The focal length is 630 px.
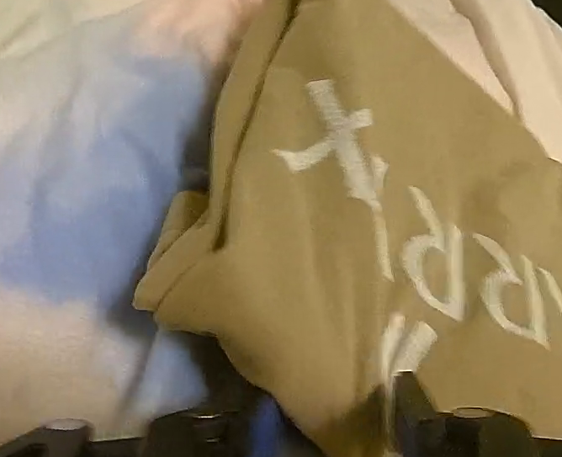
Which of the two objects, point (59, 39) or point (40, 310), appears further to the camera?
point (59, 39)

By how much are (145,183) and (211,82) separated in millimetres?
63

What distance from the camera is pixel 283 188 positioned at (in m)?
0.175

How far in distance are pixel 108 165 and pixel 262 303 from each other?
8.3 centimetres

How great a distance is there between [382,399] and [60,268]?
9.7cm

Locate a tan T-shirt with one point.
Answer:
[404,197]

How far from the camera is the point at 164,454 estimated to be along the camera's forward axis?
0.089 m

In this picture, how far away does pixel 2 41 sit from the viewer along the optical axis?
20.4 centimetres

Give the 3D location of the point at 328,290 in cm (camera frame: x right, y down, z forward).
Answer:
(1.2, 1.6, 16.5)

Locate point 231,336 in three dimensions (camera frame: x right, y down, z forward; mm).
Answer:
(-12, 26, 150)

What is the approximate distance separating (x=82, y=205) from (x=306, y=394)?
0.092 m

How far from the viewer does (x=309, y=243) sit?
170mm

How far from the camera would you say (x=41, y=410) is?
0.148m

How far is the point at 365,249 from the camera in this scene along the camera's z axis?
17.7 cm

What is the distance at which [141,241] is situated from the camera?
0.194 m

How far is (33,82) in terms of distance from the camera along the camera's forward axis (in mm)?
203
